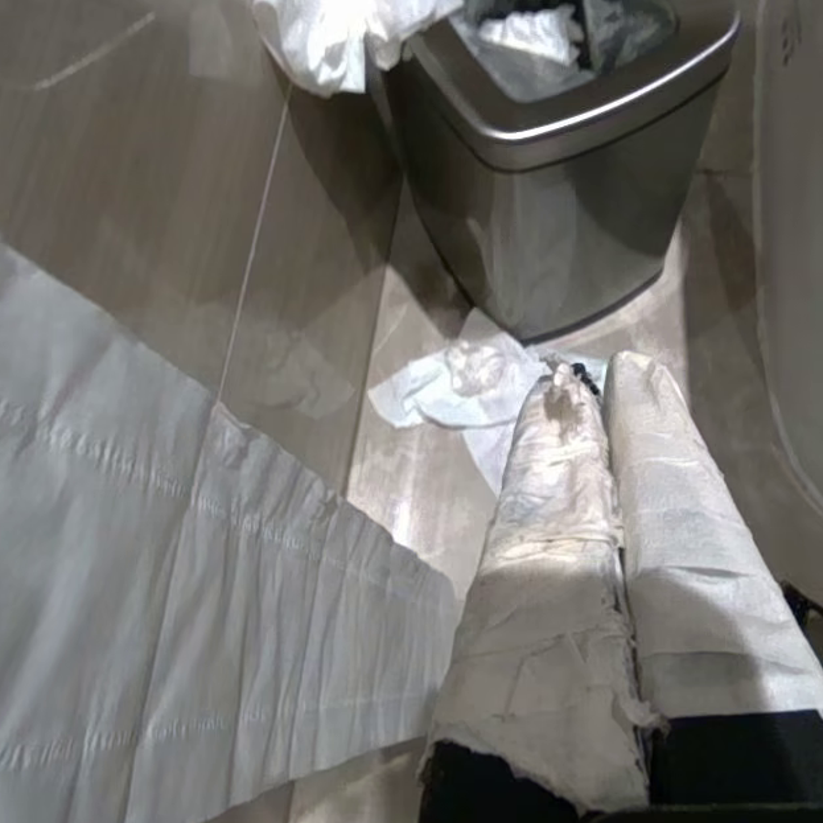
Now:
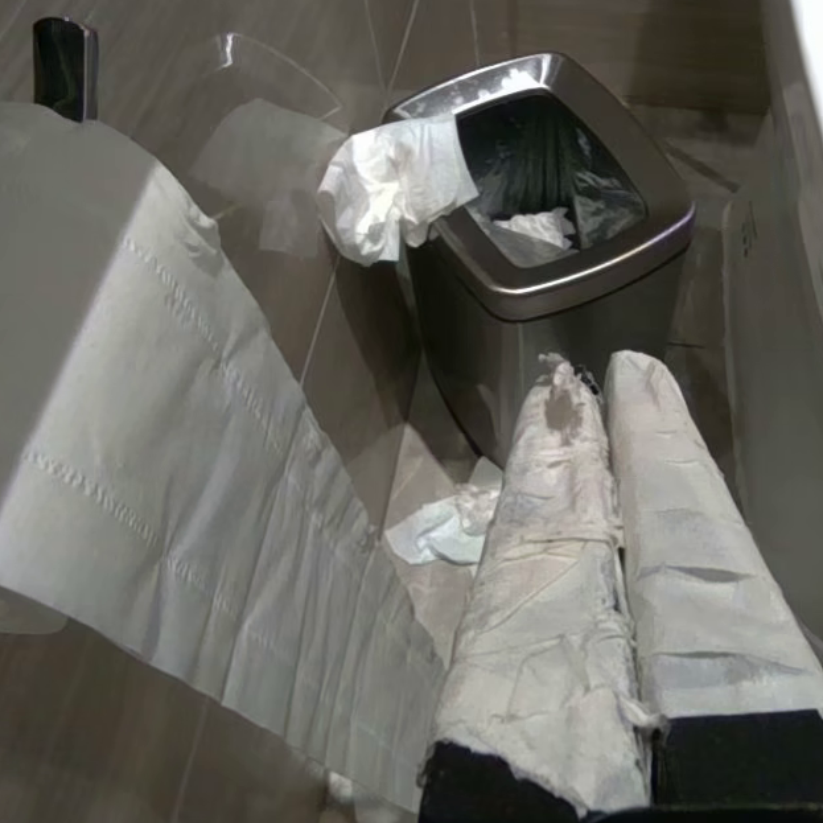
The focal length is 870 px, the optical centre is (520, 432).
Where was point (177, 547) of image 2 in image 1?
out of view
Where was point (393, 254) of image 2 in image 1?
[357, 81]
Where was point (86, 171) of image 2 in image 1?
out of view
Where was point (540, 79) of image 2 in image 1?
out of view
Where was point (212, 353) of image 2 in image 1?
[11, 429]
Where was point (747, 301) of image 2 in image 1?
[783, 121]
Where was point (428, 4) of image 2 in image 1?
out of view
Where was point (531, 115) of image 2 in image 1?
out of view
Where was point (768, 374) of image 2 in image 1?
[803, 215]
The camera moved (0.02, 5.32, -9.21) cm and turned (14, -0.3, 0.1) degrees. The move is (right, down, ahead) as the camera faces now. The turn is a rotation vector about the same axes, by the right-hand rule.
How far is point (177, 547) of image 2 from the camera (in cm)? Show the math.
Match in image 1: out of view, so can't triangulate
Estimated depth ≈ 21.6 cm
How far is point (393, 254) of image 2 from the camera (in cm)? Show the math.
Match in image 1: (357, 81)
Lens distortion: small
Without the rotation = (357, 81) rotated by (-14, 0.3, -0.1) degrees = (372, 311)
Disparity in y = 311 − 254 = 57 px
Pixels from centre = 311 − 432 = -121 px
Depth = (focal length × move down − pixels from centre × move ahead) / disparity = (870 × 5.32 − (-121) × (-9.21)) / 57 = (4628.4 − 1114.41) / 57 = 3513.99 / 57 = 61.6 cm
